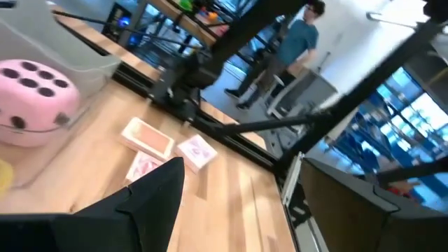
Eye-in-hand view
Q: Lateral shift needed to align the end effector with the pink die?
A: 8.8 inches left, roughly.
